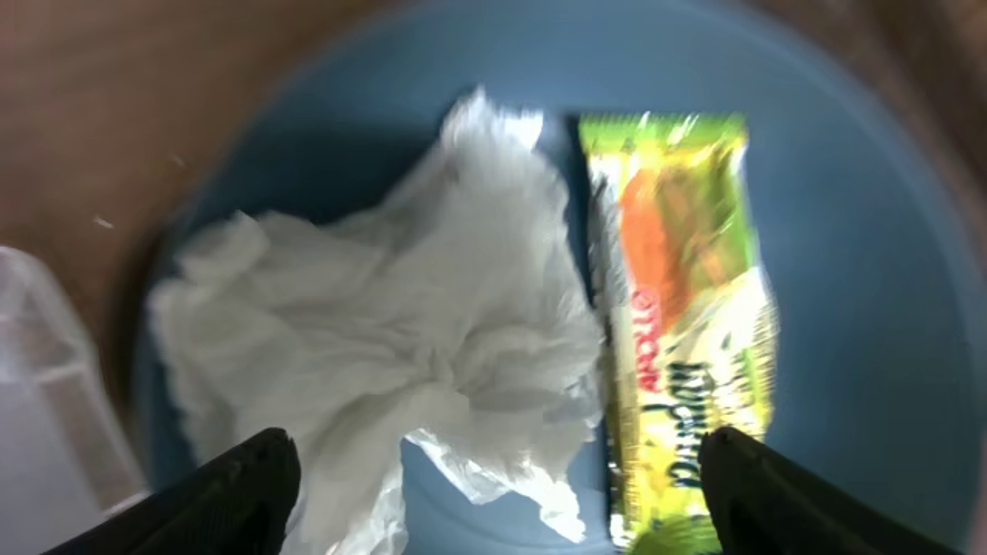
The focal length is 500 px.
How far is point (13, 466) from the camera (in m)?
0.156
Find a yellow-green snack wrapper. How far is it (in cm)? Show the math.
Location: (683, 293)
Edges: (610, 337), (776, 324)
Size in the image = √((776 - 610)² + (337 - 324)²) = 167 px
True size ≈ 5.3 cm
Distance from the camera = focal length · true size / size in the image = 500 · 5.3 / 167 = 15.9 cm
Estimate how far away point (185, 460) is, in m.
0.118
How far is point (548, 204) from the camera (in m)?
0.154
